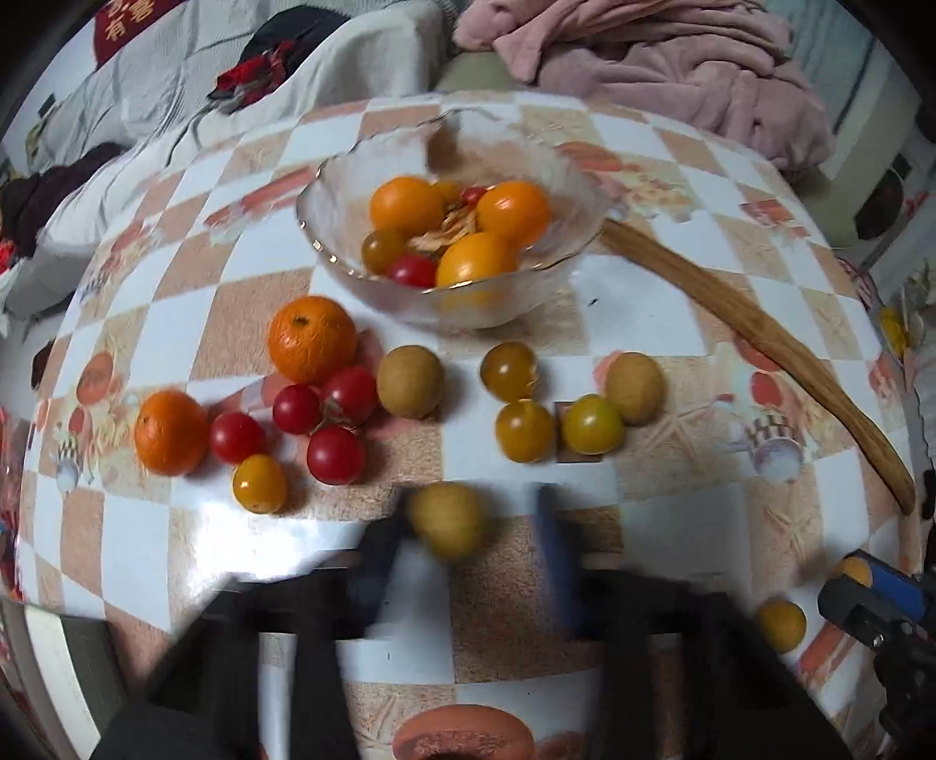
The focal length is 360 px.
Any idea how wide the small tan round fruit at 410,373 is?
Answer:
roughly 2.3 centimetres
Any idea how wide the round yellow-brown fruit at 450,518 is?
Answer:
roughly 2.4 centimetres
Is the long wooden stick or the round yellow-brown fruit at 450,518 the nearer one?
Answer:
the round yellow-brown fruit
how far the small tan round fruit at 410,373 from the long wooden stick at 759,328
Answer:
roughly 18.4 centimetres
